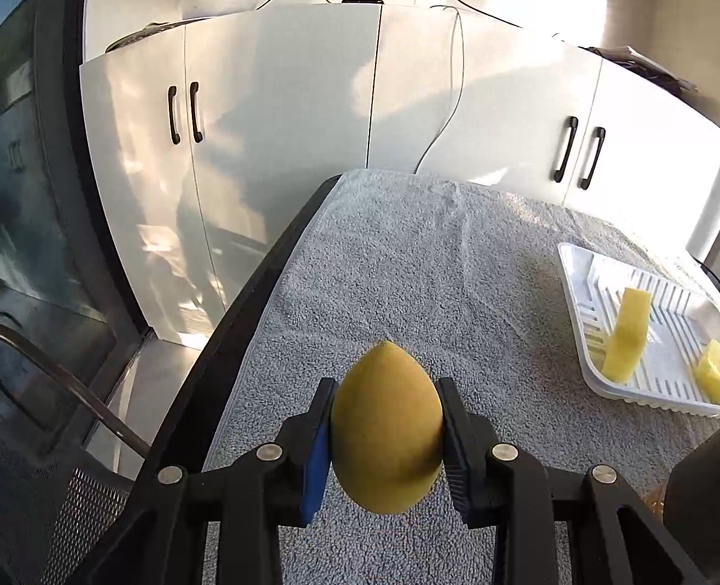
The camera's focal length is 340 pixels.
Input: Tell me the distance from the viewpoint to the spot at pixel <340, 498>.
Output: The spot at pixel <340, 498> sits about 6 inches away.
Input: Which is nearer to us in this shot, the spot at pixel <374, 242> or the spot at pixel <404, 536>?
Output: The spot at pixel <404, 536> is in front.
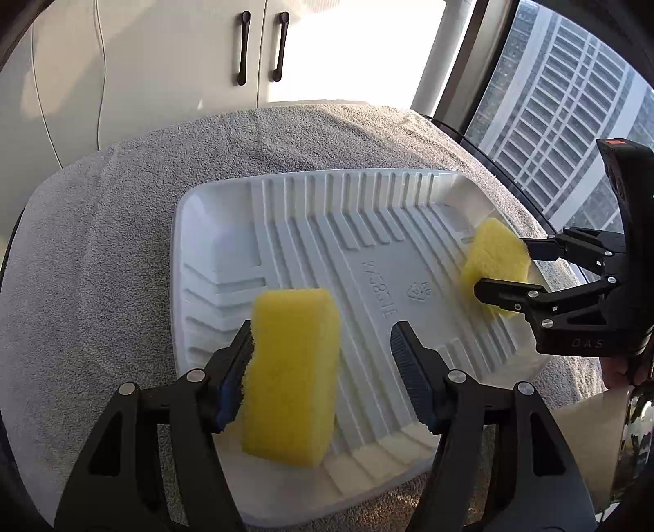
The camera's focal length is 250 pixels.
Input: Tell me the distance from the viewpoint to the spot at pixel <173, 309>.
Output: The spot at pixel <173, 309> sits about 4 inches away.
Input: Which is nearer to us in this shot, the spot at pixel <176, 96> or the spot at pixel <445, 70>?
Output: The spot at pixel <176, 96> is in front.
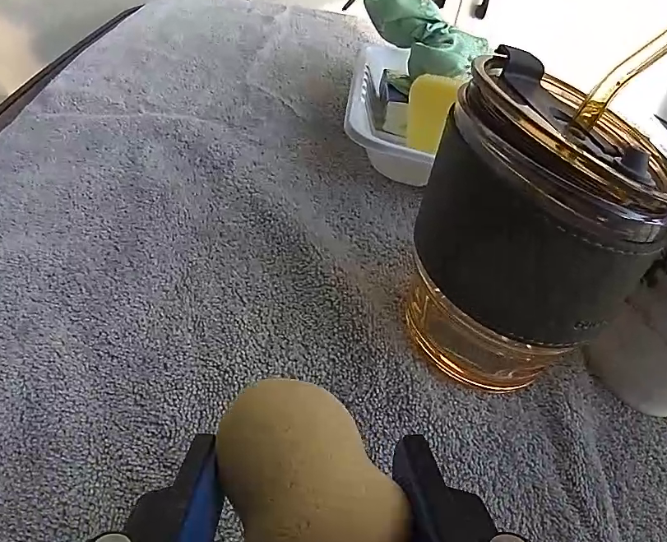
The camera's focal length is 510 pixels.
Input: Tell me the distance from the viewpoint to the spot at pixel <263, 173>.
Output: The spot at pixel <263, 173> sits about 11 inches away.
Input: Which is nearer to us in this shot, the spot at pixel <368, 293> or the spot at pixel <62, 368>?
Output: The spot at pixel <62, 368> is in front.
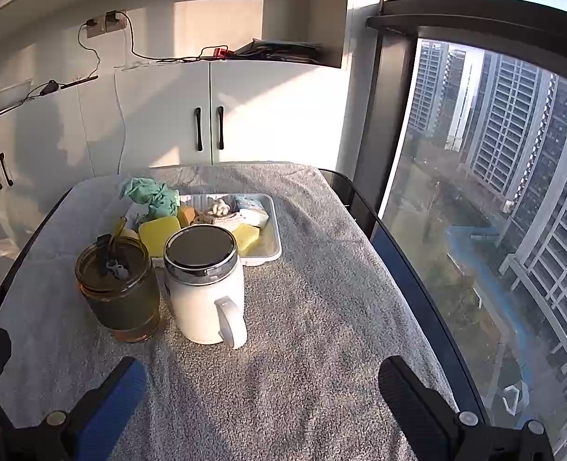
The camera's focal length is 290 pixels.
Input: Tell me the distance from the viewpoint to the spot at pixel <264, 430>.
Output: The spot at pixel <264, 430> sits about 9 inches away.
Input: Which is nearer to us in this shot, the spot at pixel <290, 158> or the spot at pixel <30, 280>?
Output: The spot at pixel <30, 280> is in front.
